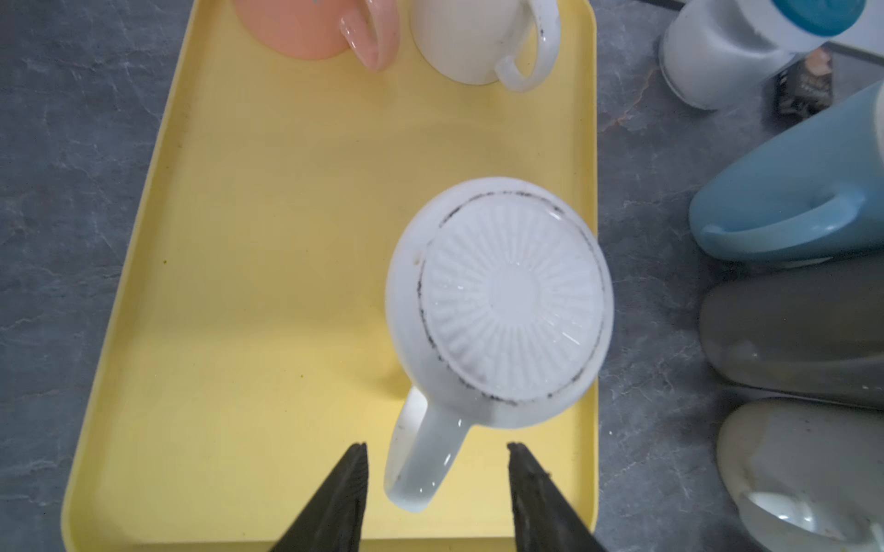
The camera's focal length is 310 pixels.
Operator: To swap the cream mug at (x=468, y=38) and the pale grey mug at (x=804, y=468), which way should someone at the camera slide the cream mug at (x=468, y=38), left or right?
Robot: right
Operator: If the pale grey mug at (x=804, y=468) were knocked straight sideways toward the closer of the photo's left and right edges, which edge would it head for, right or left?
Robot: right
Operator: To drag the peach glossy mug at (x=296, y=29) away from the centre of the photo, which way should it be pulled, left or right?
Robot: left
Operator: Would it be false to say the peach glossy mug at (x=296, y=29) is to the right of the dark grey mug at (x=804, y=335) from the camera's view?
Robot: yes
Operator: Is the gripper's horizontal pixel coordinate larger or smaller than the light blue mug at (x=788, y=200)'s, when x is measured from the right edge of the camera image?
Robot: larger
